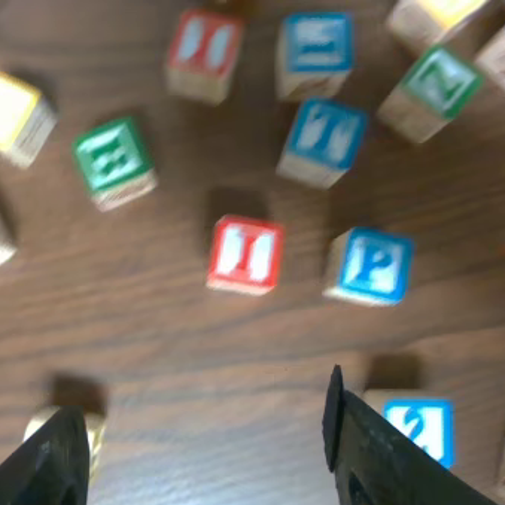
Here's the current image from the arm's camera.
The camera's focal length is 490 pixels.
Operator: Viewing this image upside down (turned, not mirrored), which side of the red-edged cube at pixel (248, 240) is the blue-lettered cube at pixel (326, 134) on, right or left?
Robot: left
Operator: In the camera image, is it false that the blue-lettered cube at pixel (326, 134) isn't on the red-edged cube at pixel (248, 240)'s left?
Robot: no
